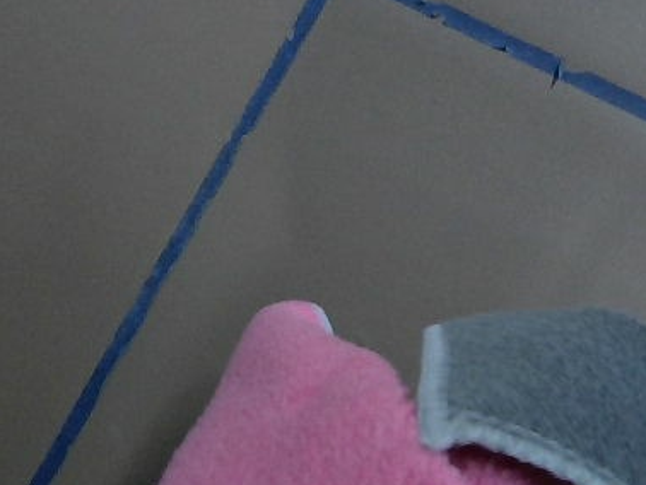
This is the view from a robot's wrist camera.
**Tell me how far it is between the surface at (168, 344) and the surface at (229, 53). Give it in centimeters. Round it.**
15 centimeters

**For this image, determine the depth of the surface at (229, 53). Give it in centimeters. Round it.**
41 centimeters

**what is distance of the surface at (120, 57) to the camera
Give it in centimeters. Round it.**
42 centimeters

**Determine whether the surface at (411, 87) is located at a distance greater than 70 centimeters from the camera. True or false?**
False

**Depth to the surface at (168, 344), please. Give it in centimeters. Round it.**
41 centimeters

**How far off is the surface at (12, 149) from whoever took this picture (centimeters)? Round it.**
43 centimeters

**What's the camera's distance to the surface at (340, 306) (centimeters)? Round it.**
39 centimeters

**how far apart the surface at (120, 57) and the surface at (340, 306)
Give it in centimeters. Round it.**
18 centimeters

